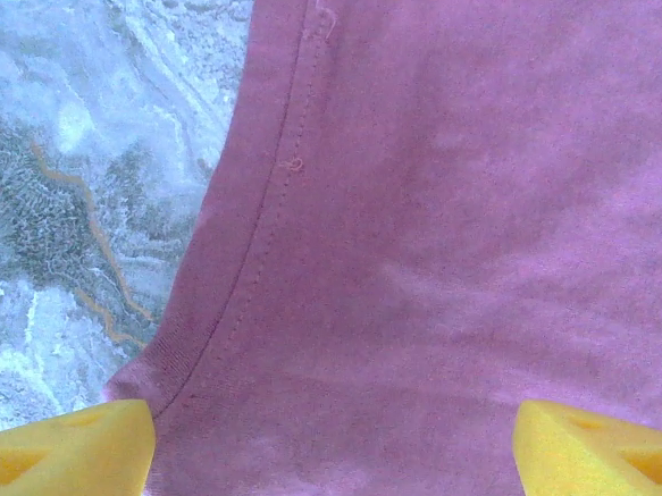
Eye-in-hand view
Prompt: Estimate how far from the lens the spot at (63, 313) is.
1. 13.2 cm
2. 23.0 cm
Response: 1.

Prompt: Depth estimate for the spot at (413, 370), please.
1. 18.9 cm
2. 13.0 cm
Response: 2.

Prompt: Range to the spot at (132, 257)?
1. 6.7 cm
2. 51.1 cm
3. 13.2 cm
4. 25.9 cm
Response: 3.

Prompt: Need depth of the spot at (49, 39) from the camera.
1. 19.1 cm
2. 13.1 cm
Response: 2.

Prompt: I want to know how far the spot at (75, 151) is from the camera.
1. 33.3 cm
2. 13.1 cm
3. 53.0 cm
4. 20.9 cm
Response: 2.

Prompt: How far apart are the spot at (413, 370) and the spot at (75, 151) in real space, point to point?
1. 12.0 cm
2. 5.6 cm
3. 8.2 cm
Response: 1.

